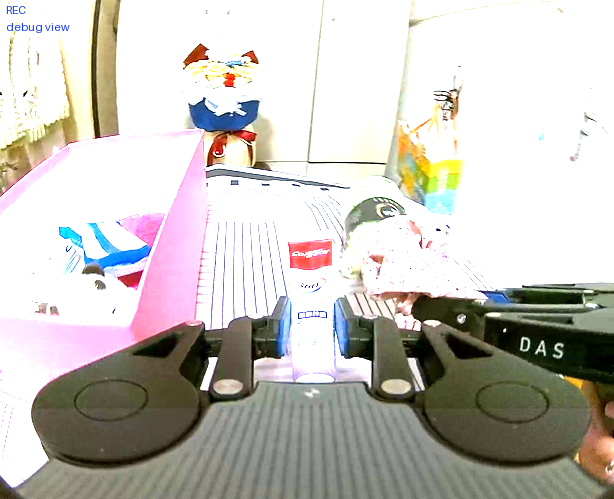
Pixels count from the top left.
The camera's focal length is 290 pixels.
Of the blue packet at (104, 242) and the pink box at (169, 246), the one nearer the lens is the pink box.
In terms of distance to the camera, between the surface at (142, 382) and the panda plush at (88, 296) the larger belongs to the panda plush at (88, 296).
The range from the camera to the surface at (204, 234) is 32.9 cm.
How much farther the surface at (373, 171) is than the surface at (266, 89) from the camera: 50.1 cm.
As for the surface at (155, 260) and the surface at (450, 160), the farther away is the surface at (450, 160).
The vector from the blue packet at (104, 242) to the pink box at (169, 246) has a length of 13.6 cm.
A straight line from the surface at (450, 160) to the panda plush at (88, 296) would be 77.7 cm long.
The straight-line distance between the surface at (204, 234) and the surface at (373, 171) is 98.2 cm.
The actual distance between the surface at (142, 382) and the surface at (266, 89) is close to 76.1 cm.
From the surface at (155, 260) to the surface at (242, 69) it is 68.9 cm.
